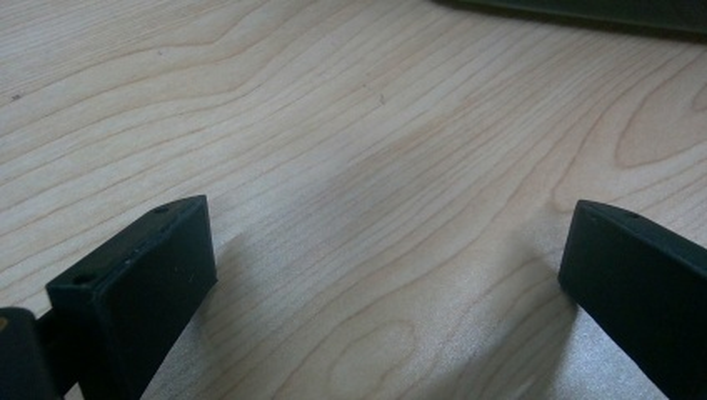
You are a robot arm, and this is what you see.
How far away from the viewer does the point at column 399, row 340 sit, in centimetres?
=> 9.0
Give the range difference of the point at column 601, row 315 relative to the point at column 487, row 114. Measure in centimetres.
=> -4.9
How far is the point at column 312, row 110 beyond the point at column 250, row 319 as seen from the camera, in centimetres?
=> 2.7
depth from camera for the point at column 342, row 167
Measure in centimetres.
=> 11.1
